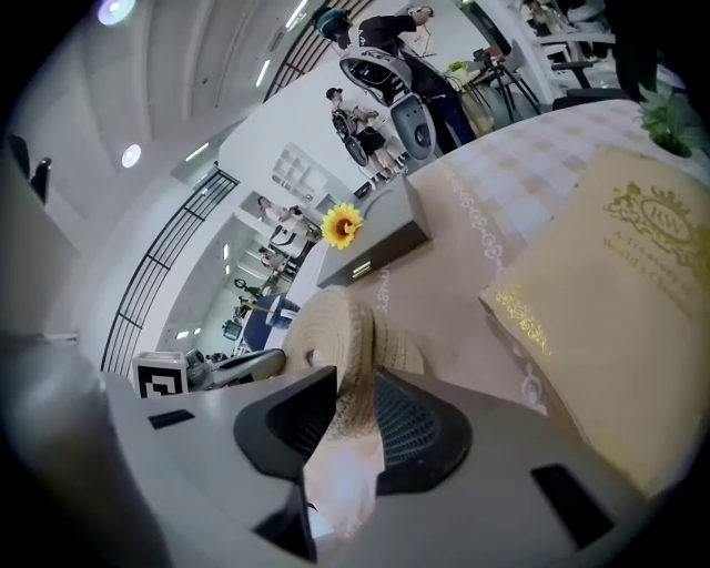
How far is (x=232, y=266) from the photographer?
16.330 feet

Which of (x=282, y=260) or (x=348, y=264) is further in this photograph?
(x=282, y=260)

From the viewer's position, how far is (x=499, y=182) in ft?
0.572

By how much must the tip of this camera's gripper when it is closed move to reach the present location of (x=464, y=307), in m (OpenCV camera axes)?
(0.115, -0.031, 0.047)

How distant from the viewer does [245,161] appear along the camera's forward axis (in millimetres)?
2994

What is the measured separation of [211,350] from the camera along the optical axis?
4.491m

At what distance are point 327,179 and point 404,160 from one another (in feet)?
5.116

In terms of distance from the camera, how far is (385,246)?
25.2cm

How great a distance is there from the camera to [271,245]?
3.867m

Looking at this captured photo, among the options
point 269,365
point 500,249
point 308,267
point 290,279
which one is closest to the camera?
point 500,249

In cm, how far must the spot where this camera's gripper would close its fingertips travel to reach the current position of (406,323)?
11.4

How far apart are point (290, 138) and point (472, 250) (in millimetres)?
3950

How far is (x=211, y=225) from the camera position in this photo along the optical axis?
10.276ft

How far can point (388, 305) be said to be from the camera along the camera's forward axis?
0.776 ft

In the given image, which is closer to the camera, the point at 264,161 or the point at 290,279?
the point at 264,161

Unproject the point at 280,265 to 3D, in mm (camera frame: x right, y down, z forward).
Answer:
(-1900, -497, 3913)

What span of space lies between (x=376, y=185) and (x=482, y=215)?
10.447 ft

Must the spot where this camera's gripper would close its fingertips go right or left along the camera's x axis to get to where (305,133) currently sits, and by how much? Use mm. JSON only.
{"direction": "left", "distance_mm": 964}

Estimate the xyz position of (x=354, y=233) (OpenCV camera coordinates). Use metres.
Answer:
(-0.006, -0.106, 0.332)

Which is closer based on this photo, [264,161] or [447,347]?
[447,347]

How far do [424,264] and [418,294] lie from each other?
0.046 metres

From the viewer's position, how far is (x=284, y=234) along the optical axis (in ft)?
11.977

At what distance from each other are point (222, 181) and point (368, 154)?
4293 mm

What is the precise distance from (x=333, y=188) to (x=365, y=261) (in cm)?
352.2

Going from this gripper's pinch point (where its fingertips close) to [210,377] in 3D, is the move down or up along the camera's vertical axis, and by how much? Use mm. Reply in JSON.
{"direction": "down", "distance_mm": 61}

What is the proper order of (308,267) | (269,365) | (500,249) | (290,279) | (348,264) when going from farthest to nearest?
(290,279) > (308,267) > (348,264) > (269,365) > (500,249)

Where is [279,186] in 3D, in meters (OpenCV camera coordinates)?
(-1.905, -2.403, 3.536)
